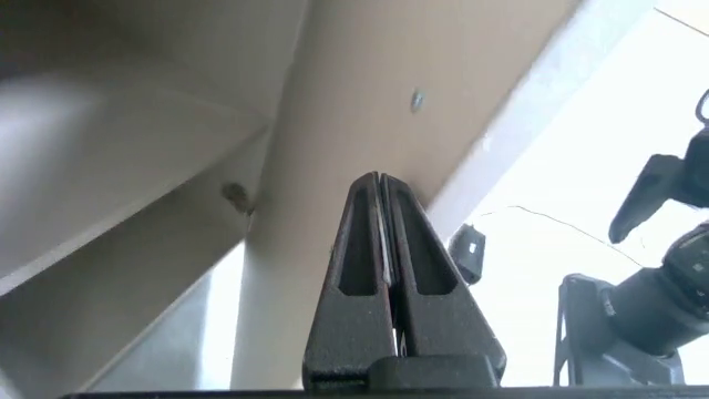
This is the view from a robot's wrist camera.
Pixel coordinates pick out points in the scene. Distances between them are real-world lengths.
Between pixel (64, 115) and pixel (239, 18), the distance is 246 mm.
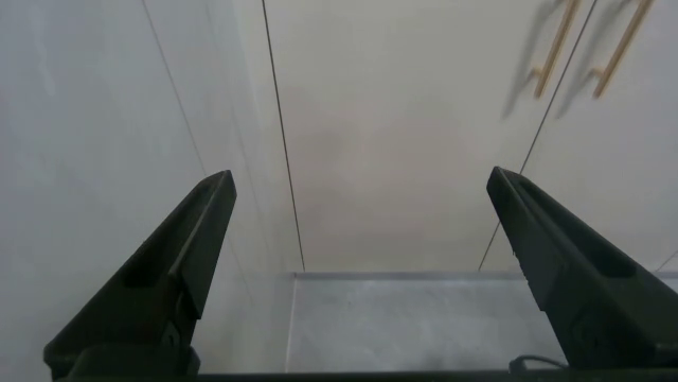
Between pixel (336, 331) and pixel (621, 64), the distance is 680 mm.
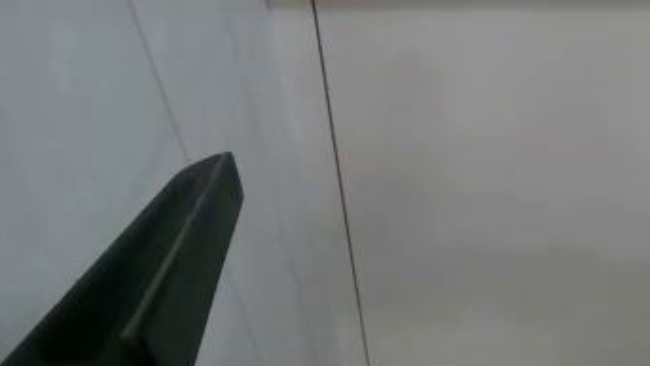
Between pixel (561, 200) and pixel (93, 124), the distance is 425 mm.
